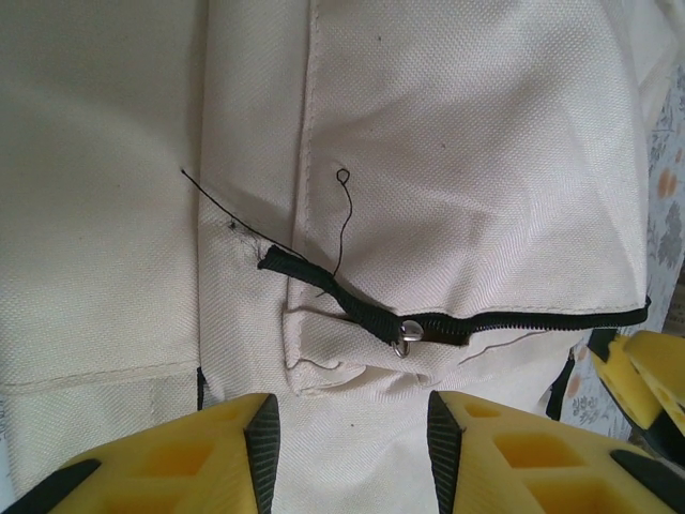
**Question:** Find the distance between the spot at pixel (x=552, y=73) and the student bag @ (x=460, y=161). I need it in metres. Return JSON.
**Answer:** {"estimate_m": 0.040}

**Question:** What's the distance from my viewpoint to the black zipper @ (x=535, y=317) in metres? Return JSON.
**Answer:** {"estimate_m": 0.160}

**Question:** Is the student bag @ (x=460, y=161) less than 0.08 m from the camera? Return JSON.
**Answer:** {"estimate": false}

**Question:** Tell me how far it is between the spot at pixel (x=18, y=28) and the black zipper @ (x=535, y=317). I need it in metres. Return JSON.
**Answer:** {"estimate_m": 0.195}

